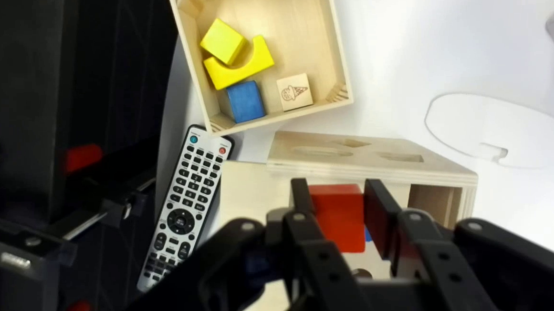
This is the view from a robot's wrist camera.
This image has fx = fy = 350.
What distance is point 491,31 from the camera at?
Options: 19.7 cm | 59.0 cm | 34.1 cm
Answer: 34.1 cm
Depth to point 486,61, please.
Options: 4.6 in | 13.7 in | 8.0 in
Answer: 13.7 in
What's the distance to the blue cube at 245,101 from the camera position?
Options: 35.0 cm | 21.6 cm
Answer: 35.0 cm
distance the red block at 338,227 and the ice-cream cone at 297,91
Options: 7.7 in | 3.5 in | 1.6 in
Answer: 7.7 in
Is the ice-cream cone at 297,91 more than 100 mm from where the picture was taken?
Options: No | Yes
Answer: Yes
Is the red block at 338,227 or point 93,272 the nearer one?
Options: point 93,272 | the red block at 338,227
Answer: the red block at 338,227
